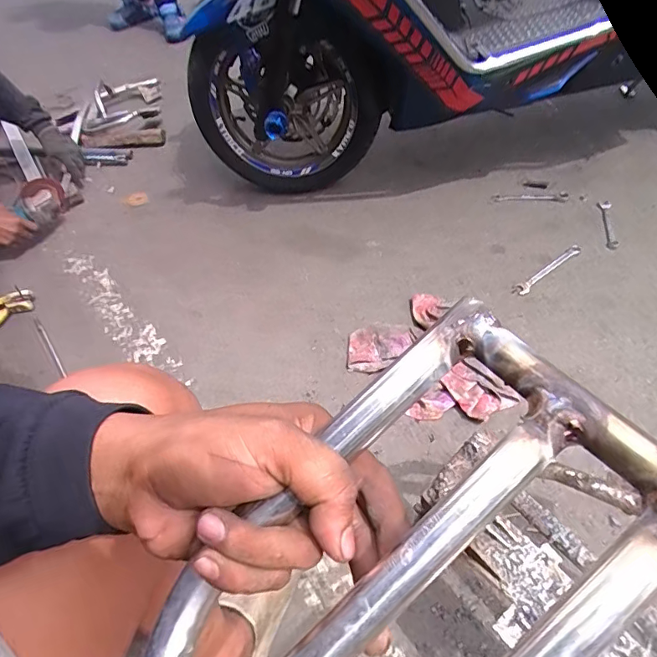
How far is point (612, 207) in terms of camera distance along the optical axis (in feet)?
3.76

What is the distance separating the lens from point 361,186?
1.30 metres

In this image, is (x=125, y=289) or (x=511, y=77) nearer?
(x=511, y=77)

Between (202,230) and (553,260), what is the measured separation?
90.1 cm

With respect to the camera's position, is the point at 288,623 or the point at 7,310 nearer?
the point at 288,623

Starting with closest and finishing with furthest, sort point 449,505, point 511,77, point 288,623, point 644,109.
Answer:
point 449,505 → point 288,623 → point 511,77 → point 644,109

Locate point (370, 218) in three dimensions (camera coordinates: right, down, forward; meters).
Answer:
(0.110, -0.290, 1.235)

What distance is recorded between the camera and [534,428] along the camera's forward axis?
18.6 cm

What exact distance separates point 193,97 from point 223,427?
5.024 ft

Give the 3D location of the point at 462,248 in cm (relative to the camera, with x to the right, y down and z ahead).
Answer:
(32.1, -19.0, 112.2)

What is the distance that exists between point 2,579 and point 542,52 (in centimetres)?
119.3

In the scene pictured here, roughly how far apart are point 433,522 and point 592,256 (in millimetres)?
1057

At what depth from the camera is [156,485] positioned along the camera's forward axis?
0.683 feet

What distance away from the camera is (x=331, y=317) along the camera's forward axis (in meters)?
1.05

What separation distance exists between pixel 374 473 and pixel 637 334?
0.90m

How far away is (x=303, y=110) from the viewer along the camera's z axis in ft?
4.06

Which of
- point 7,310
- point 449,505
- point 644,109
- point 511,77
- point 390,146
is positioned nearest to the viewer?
point 449,505

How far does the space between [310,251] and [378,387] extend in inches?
38.95

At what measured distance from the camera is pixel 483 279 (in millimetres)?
1051

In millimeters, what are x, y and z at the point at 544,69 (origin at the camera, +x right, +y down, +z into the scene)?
(472, -565, 1023)

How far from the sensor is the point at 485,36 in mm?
1038

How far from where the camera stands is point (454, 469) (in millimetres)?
530

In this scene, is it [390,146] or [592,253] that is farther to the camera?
[390,146]
